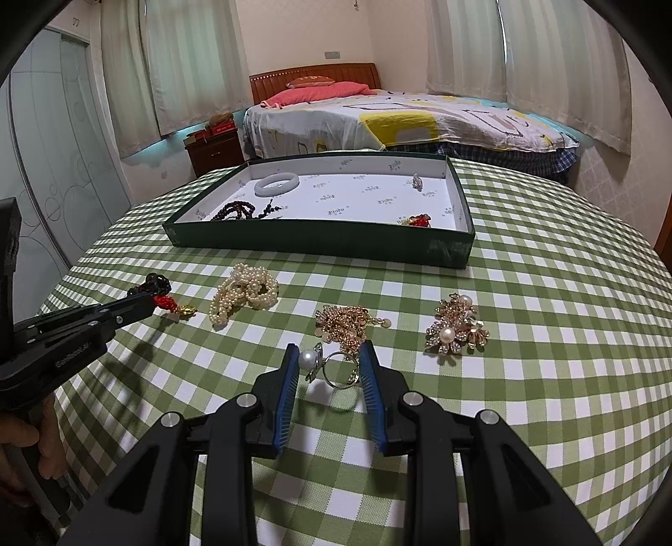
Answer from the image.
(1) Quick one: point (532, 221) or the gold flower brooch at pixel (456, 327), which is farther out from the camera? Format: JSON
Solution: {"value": "point (532, 221)"}
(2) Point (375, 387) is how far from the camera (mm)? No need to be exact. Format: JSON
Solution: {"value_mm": 82}
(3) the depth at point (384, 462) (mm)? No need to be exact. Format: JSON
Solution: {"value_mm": 101}
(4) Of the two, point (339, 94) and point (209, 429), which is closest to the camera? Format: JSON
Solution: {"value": "point (209, 429)"}
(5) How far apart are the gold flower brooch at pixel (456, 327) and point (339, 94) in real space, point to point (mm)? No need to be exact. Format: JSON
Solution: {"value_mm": 2224}
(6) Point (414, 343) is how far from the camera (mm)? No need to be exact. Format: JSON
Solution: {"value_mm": 148}
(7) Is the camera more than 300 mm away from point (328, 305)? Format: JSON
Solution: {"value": false}
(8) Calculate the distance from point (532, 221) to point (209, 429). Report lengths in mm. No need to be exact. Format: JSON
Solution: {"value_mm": 347}
